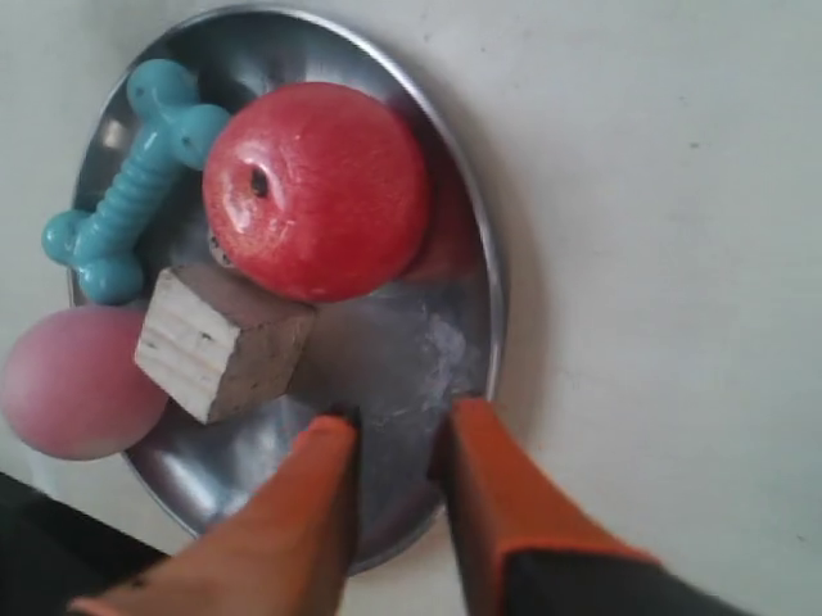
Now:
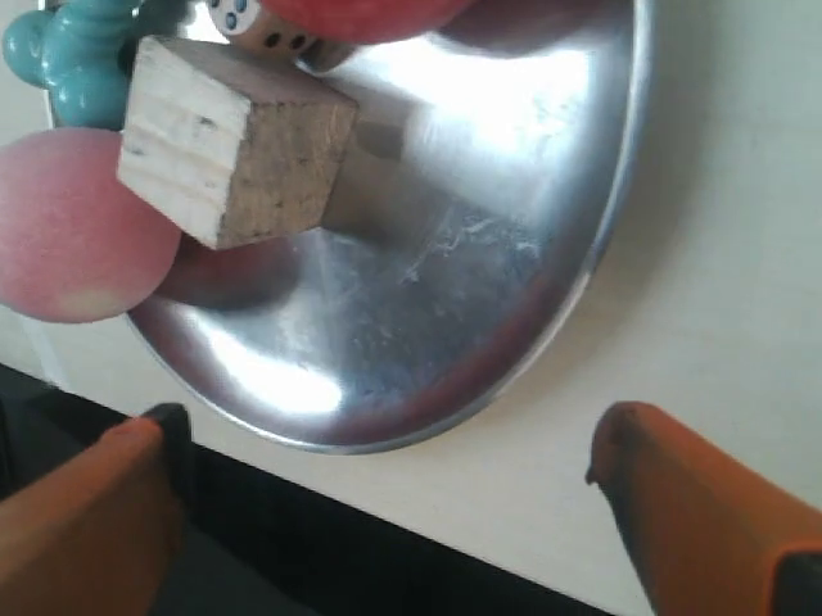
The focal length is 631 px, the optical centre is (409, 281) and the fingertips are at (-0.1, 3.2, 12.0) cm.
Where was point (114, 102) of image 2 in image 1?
[127, 284]
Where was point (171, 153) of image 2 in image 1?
[178, 351]
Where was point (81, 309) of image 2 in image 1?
[90, 451]
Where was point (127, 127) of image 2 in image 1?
[145, 327]
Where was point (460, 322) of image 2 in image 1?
[387, 480]
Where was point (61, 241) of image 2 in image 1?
[82, 402]
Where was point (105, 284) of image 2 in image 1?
[111, 432]
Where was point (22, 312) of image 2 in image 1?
[43, 452]
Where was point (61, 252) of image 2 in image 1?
[82, 409]
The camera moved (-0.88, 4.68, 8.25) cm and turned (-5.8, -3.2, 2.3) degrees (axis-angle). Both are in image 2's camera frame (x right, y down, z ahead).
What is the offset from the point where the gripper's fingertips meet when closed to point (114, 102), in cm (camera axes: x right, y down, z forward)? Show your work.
Same point in image 1: (127, 284)
Lens distortion: small
Without the rotation = (127, 284) rotated by (5.8, 3.2, -2.3) degrees = (166, 231)
Parallax in y = 231 - 102 = 129 px
Pixels from centre = 231 - 281 = -50 px
Depth = (focal length * move down - pixels from centre * move ahead) / parallax = (631 * 4.68 - (-50) * 8.25) / 129 = (2953.08 - (-412.5)) / 129 = 3365.58 / 129 = 26.1 cm
Right of the camera ≈ -12.0 cm
Down from the camera ≈ -7.3 cm
Offset = (right, down, depth) - fingertips = (-12.0, -7.3, 26.1) - (-0.1, 3.2, 12.0) = (-11.9, -10.5, 14.1) cm
Between the fingers? no
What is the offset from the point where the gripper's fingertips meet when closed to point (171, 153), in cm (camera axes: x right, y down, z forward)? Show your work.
Same point in image 1: (178, 351)
Lens distortion: small
Without the rotation = (178, 351) rotated by (5.8, 3.2, -2.3) degrees = (220, 294)
Parallax in y = 294 - 153 = 141 px
Pixels from centre = 294 - 281 = 13 px
Depth = (focal length * move down - pixels from centre * move ahead) / parallax = (631 * 4.68 - 13 * 8.25) / 141 = (2953.08 - 107.25) / 141 = 2845.83 / 141 = 20.2 cm
Right of the camera = (x - centre x) * depth / focal length = (171 - 409) * 20.2 / 631 = -7.6 cm
Down from the camera = (y - centre y) * depth / focal length = (153 - 281) * 20.2 / 631 = -4.1 cm
Offset = (right, down, depth) - fingertips = (-7.6, -4.1, 20.2) - (-0.1, 3.2, 12.0) = (-7.5, -7.3, 8.2) cm
Between the fingers? no
